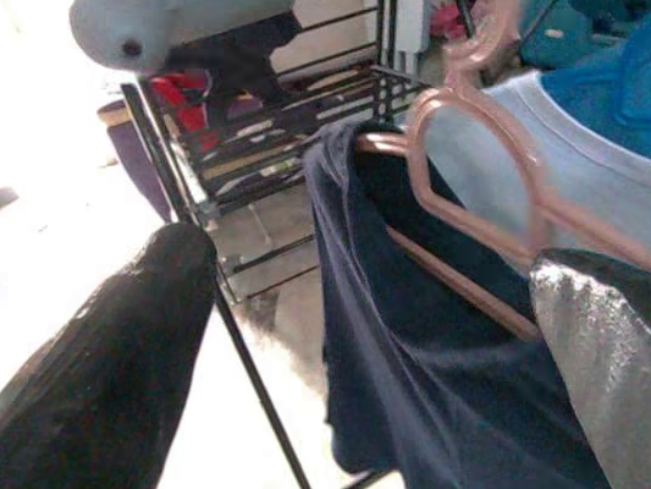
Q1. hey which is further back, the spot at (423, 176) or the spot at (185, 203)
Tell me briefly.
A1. Farther: the spot at (185, 203)

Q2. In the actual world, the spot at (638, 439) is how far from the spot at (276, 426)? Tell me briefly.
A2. approx 73.6 cm

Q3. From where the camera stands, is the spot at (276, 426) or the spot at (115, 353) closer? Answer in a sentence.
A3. The spot at (115, 353) is nearer the lens.

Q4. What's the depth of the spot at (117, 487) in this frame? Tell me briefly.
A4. Estimated at 6.7 cm.

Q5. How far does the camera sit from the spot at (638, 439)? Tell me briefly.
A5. Depth: 6.8 cm.

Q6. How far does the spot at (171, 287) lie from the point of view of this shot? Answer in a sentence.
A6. That's 7.8 cm.

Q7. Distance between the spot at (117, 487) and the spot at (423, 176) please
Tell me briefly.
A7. Around 18.3 cm.

